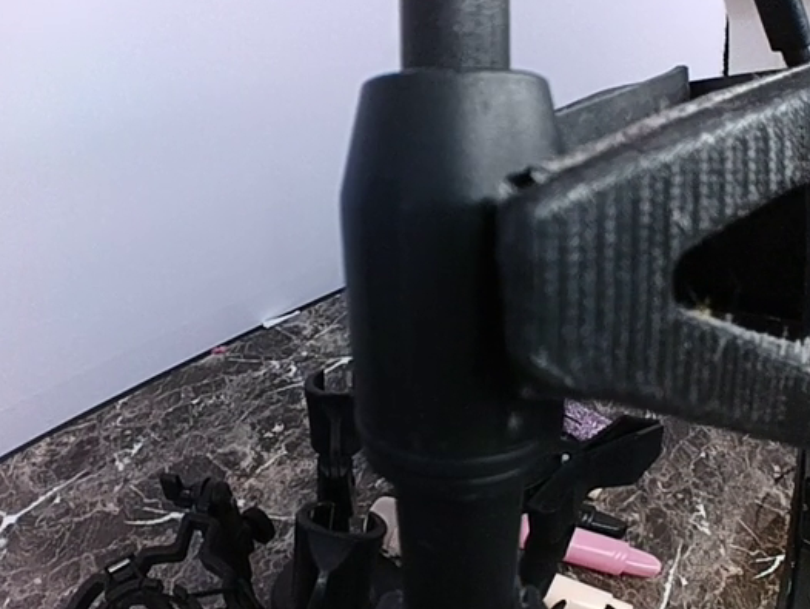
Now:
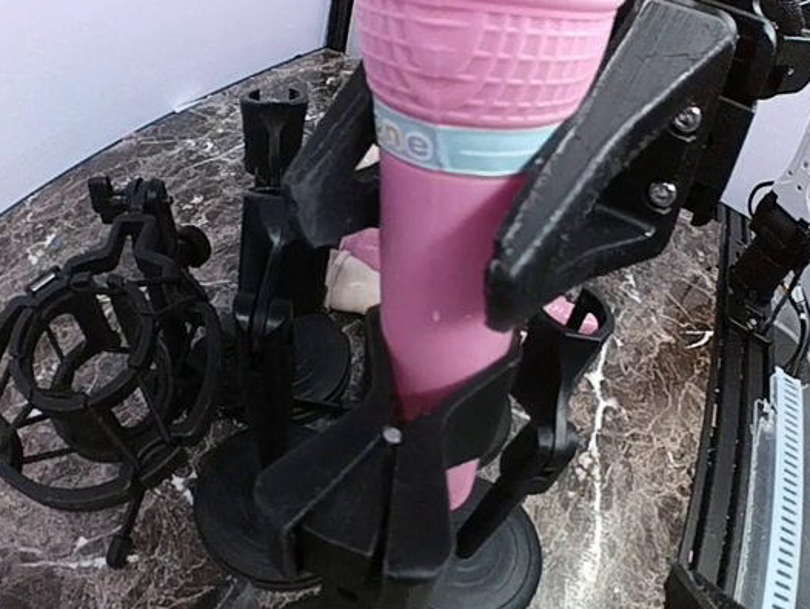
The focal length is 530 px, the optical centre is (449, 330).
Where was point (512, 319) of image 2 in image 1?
moved
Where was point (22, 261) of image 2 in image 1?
[109, 465]
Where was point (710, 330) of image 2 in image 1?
[781, 554]
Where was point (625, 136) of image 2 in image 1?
moved
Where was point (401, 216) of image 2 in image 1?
moved
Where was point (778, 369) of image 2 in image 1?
out of view
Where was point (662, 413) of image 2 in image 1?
out of view
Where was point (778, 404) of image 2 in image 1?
out of view
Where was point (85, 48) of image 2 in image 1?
[176, 264]
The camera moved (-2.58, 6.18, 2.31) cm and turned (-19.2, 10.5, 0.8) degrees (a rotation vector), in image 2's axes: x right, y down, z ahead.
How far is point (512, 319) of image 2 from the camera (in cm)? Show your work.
Same point in image 1: it moved, so can't triangulate
Depth ~ 8.5 cm
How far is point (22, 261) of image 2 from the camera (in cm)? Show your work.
Same point in image 1: (109, 465)
Lens distortion: too large to triangulate
Depth ~ 37.7 cm
